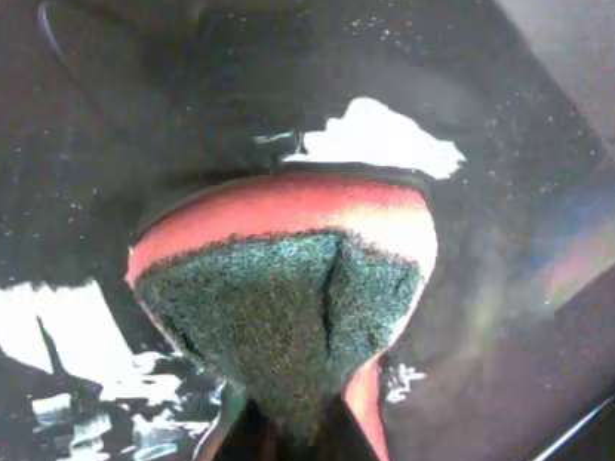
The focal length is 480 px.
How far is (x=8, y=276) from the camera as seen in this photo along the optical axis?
0.300ft

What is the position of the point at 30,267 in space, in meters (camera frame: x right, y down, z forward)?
(-0.054, 0.007, 0.092)

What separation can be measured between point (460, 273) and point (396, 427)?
0.042 metres

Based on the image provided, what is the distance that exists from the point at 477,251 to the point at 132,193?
72mm

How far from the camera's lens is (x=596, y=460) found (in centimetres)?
11.8

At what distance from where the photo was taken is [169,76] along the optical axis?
0.279 ft

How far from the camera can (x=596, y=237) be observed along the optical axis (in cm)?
10.8

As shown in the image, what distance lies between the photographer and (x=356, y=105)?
91 mm

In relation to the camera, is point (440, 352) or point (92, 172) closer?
point (92, 172)

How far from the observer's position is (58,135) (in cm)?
8.5

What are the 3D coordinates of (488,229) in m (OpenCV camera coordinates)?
(0.039, 0.000, 0.104)

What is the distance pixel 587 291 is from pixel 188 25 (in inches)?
4.05

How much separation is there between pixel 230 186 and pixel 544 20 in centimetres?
6.7

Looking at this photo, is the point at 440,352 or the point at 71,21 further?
the point at 440,352

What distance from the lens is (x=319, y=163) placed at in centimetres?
9.3

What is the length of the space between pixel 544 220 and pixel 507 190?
1.2cm

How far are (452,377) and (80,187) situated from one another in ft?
0.301

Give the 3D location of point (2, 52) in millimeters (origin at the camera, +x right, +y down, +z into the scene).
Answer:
(-52, -30, 80)

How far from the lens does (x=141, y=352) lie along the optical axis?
10.0cm

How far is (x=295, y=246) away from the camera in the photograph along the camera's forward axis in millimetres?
81

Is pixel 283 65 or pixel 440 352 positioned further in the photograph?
pixel 440 352
